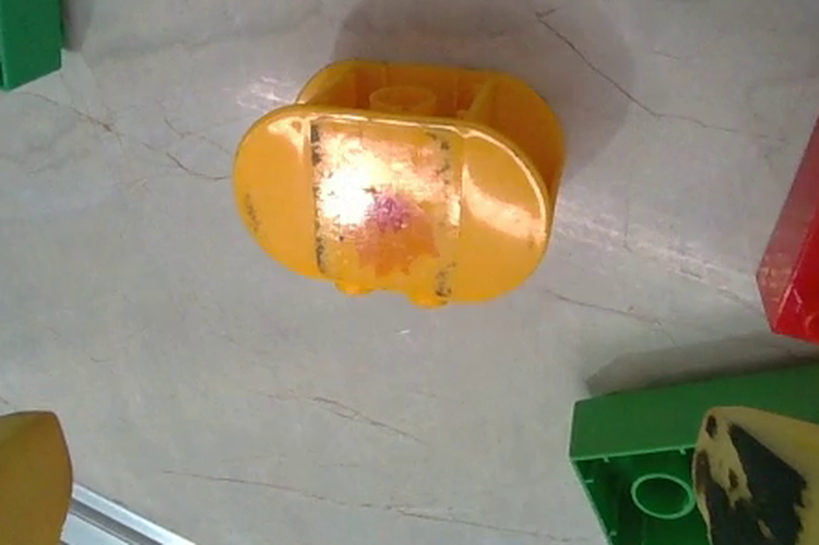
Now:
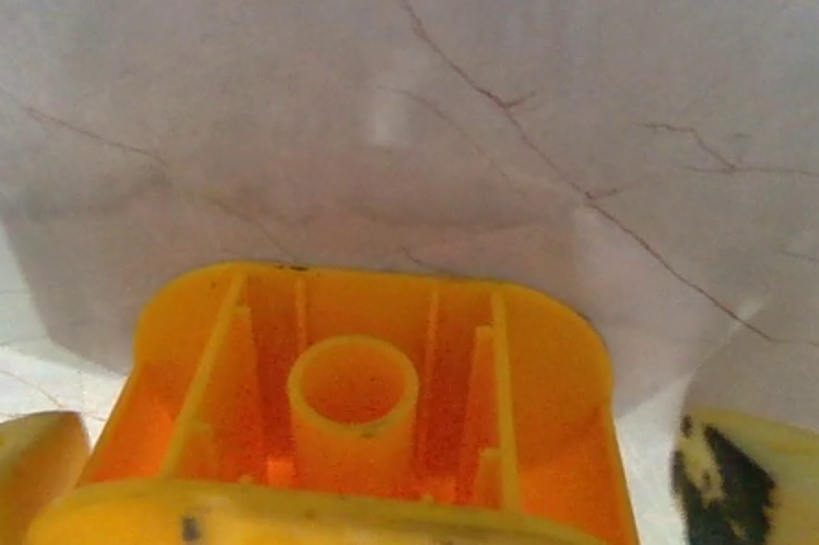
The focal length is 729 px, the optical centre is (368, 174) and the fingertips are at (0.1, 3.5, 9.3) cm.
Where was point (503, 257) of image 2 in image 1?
[495, 57]
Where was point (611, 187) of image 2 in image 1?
[549, 8]
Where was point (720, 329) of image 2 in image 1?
[624, 108]
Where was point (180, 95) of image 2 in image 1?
out of view
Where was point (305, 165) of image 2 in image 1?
out of view
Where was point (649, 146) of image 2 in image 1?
out of view
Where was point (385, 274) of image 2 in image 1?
[430, 66]
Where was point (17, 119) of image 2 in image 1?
out of view
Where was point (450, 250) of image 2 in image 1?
[466, 52]
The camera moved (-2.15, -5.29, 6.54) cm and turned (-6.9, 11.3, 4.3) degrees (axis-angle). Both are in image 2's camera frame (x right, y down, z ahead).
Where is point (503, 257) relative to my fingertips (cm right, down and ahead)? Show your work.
Match in image 1: (495, 57)
Lens distortion: small
Corrected for the turn = (495, 57) rotated by (6.9, -11.3, -4.3) degrees = (339, -37)
Disparity in y = -37 - 257 = -294 px
Pixels from centre = -37 - 174 = -211 px
Depth = (focal length * move down - pixels from centre * move ahead) / disparity = (729 * (-5.29) - (-211) * 6.54) / (-294) = (-3856.41 - (-1379.94)) / (-294) = -2476.47 / (-294) = 8.4 cm
Right of the camera = (x - centre x) * depth / focal length = (503 - 368) * 8.4 / 729 = 1.6 cm
Down from the camera = (y - centre y) * depth / focal length = (257 - 174) * 8.4 / 729 = 1.0 cm
Offset = (right, down, depth) - fingertips = (1.6, 1.0, 8.4) - (0.1, 3.5, 9.3) = (1.5, -2.5, -0.9) cm
Is that point where the fingertips would close? no
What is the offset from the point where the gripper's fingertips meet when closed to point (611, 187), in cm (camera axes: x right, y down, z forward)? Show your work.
Match in image 1: (549, 8)
Lens distortion: small
Corrected for the turn = (549, 8) rotated by (6.9, -11.3, -4.3) degrees = (389, -90)
Disparity in y = -90 - 187 = -277 px
Pixels from centre = -90 - 174 = -264 px
Depth = (focal length * move down - pixels from centre * move ahead) / disparity = (729 * (-5.29) - (-264) * 6.54) / (-277) = (-3856.41 - (-1726.56)) / (-277) = -2129.85 / (-277) = 7.7 cm
Right of the camera = (x - centre x) * depth / focal length = (611 - 368) * 7.7 / 729 = 2.6 cm
Down from the camera = (y - centre y) * depth / focal length = (187 - 174) * 7.7 / 729 = 0.1 cm
Offset = (right, down, depth) - fingertips = (2.6, 0.1, 7.7) - (0.1, 3.5, 9.3) = (2.5, -3.4, -1.6) cm
Is that point where the fingertips would close? no
